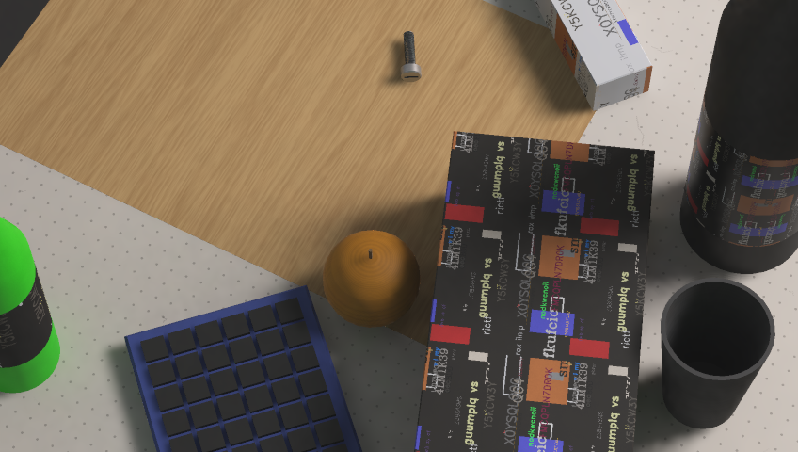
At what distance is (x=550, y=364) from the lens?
1444 mm

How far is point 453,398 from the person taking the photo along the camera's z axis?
143.3 centimetres

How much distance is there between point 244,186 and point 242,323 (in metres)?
0.118

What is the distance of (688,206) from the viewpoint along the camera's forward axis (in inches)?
61.19

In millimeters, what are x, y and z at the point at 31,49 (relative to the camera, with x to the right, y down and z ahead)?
(-271, -130, 1664)

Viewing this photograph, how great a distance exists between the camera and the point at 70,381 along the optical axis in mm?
1534

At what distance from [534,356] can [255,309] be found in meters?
0.209

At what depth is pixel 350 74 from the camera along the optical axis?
1.652 metres

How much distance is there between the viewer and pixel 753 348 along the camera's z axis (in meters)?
1.477

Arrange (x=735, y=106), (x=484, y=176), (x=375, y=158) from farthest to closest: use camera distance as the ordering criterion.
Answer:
(x=375, y=158) > (x=484, y=176) > (x=735, y=106)

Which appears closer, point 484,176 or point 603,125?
point 484,176

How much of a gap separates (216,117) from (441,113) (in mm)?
163

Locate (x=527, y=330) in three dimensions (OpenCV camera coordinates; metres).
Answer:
(0.083, 0.068, 1.456)

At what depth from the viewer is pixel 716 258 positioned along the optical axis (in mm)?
1563

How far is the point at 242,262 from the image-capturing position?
1.577 metres

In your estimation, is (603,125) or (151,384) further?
(603,125)

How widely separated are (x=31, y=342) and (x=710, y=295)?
44.6 cm
